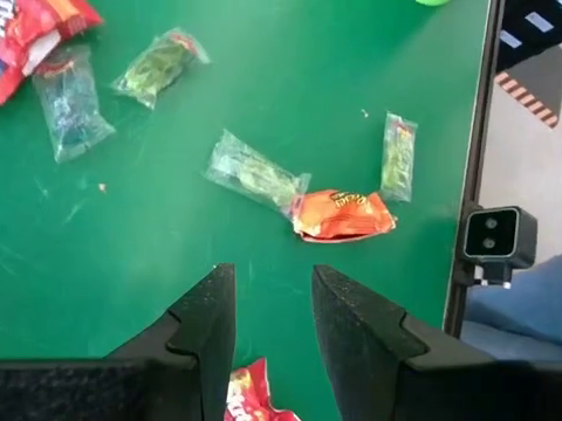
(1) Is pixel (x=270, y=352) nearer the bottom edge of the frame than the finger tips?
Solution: Yes.
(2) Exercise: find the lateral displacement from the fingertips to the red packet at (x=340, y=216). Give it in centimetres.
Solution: Something like 6.3 centimetres right.
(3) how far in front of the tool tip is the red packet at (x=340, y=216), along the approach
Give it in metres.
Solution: Something like 0.168 metres.
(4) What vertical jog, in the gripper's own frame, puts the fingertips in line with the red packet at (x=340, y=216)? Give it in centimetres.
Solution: The gripper should go 4.2 centimetres down.
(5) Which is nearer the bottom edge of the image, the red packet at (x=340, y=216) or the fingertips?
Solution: The fingertips are closer to the bottom edge than the red packet at (x=340, y=216).
